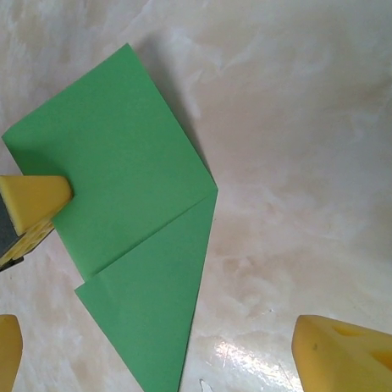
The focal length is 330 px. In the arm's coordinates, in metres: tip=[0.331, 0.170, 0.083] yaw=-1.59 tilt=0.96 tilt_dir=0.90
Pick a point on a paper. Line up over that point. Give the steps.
Paper: pixel (140, 220)
Going straight down, the gripper lands at: (283, 297)
Offset right in the picture ≈ -0.073 m
Offset up in the picture ≈ 0.035 m
Picture right, in the arm's axes = (cos(yaw), sin(yaw)) = (cos(-1.59), sin(-1.59)) = (-0.019, -1.000)
Picture up, in the arm's axes = (-sin(yaw), cos(yaw)) = (1.000, -0.019)
Move = offset right × picture right + offset up × picture up = -0.073 × (-0.019, -1.000) + 0.035 × (1.000, -0.019) = (0.036, 0.072) m
Goal = tip + move = (0.331, 0.170) + (0.036, 0.072) = (0.367, 0.242) m
Distance to move = √(0.036² + 0.072²) = 0.080 m
Lined up already (within 0.02 m)? 0.080 ≥ 0.02, so no
